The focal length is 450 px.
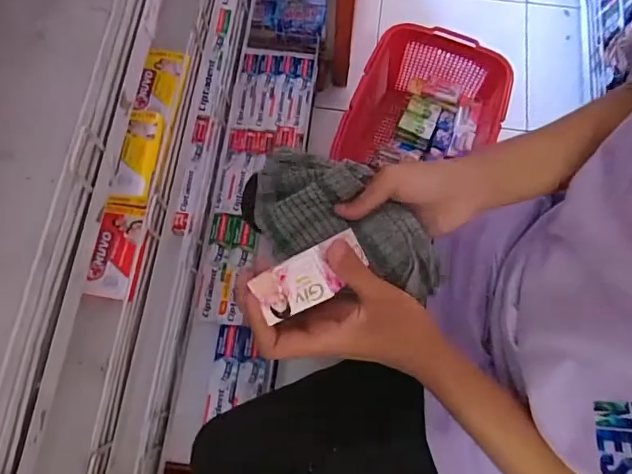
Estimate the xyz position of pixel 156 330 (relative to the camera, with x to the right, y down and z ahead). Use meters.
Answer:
(-0.206, 0.121, 0.593)

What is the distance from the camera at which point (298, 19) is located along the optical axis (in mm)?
1030

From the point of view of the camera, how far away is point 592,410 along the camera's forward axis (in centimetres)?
30.0

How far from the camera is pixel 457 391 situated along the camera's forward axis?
1.118 ft

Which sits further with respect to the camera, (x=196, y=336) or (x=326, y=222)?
(x=196, y=336)

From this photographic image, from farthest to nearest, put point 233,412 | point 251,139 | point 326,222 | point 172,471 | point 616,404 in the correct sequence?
point 251,139 > point 172,471 > point 233,412 > point 326,222 > point 616,404

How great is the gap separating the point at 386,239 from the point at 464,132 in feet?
2.31

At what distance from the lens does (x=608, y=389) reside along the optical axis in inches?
11.26

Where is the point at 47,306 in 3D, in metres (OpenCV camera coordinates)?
(-0.192, 0.050, 0.331)

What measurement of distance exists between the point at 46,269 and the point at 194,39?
326mm

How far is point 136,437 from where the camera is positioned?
550 mm

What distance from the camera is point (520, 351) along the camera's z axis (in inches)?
14.69

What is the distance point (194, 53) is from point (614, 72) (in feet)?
2.78

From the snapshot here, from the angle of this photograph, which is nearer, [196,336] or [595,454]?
[595,454]

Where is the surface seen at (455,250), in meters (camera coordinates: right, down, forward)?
(0.132, 0.013, 0.427)

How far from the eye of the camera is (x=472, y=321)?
1.442 feet

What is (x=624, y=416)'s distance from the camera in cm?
27.7

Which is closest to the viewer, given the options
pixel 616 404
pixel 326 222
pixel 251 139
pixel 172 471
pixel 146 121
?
pixel 616 404

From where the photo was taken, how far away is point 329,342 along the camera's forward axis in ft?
1.03

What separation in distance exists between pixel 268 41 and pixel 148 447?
2.926 ft

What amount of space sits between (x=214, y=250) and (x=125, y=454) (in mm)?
411

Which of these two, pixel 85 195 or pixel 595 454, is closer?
pixel 595 454

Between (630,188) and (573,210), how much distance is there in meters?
0.06
